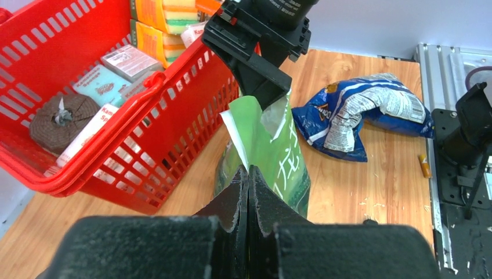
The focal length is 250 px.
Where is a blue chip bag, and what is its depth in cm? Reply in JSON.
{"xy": [373, 99], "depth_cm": 39.7}
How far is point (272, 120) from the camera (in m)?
0.21
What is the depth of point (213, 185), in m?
0.45
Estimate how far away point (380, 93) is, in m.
0.41
